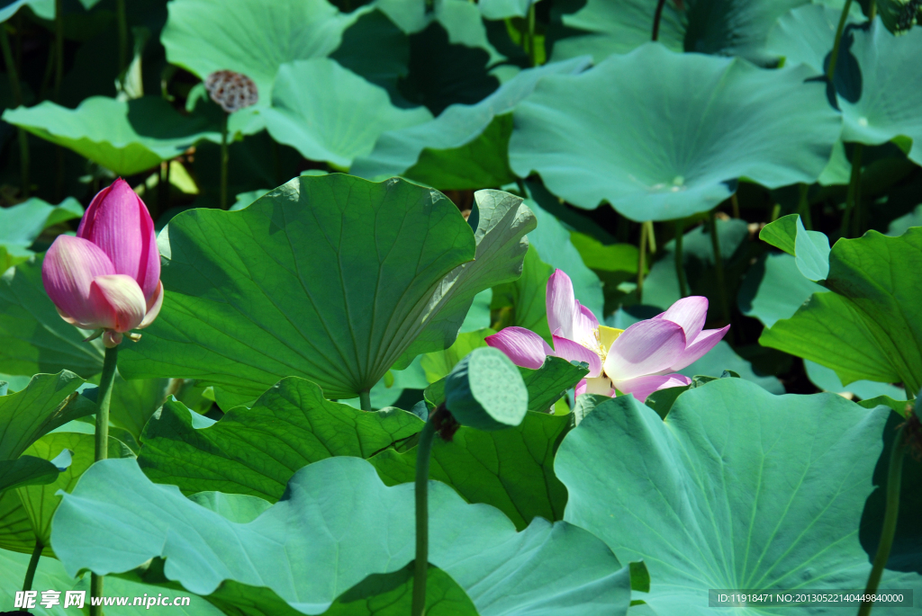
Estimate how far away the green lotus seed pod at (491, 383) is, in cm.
286.4
